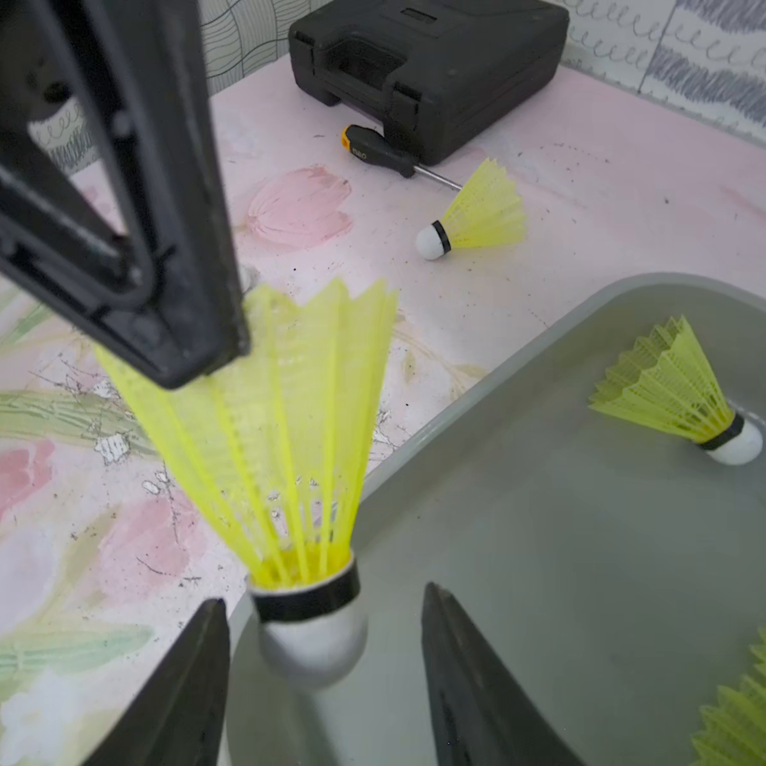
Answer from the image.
> Scanning the photo from left to right, which object comes up first: the screwdriver seen at column 364, row 142 or the neon yellow shuttlecock seen at column 759, row 729?
The screwdriver.
> If the image is covered over from the top downward, is the screwdriver seen at column 364, row 142 hidden before the neon yellow shuttlecock seen at column 759, row 729?
Yes.
> Which direction, left or right as seen by the camera, moves the screwdriver seen at column 364, row 142 horizontally farther from the neon yellow shuttlecock seen at column 759, row 729?
Left.
> At a constant speed, which of the neon yellow shuttlecock seen at column 759, row 729 or the screwdriver seen at column 364, row 142 would the camera reach later if heading straight for it?
The screwdriver.
> Suppose a radar at the camera lens pinged once. Would the echo off the neon yellow shuttlecock seen at column 759, row 729 arrive before the echo off the screwdriver seen at column 364, row 142?
Yes.
> In pixel coordinates where y counts downward from the top row, which of the neon yellow shuttlecock seen at column 759, row 729 or the screwdriver seen at column 364, row 142 has the smaller y value?
The screwdriver.
